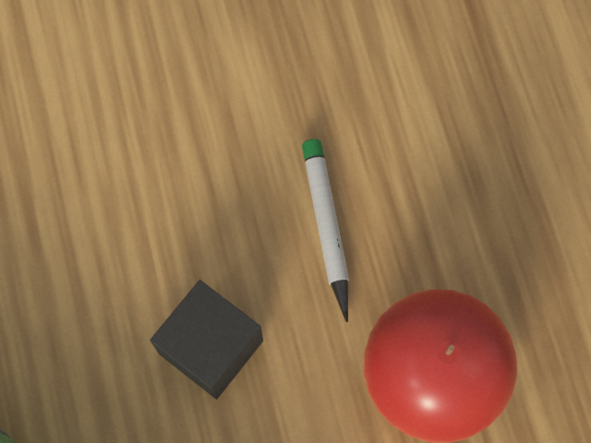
range to the pen @ column 327, row 221 - 0.558 meters
pixel column 282, row 340 depth - 0.551 meters
the block @ column 208, row 339 depth - 0.514 meters
distance camera to pixel column 469, row 300 - 0.503 meters
far object pixel column 512, row 56 vs pixel column 461, row 346 - pixel column 512, row 56
pixel column 341, row 281 depth - 0.550 meters
estimated depth of pixel column 183, row 291 - 0.558 meters
depth of pixel column 223, row 315 - 0.518 meters
